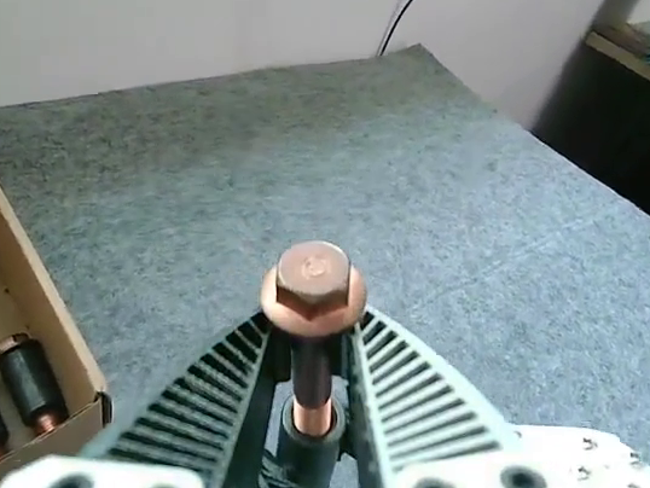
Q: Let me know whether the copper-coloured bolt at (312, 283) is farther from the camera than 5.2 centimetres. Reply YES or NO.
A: YES.
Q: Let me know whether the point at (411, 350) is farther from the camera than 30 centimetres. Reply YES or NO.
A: NO.
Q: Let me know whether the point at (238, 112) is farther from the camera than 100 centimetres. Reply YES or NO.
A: NO.
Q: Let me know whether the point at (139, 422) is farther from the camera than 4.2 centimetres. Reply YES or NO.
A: YES.
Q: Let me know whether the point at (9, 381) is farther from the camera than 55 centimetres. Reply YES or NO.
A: NO.
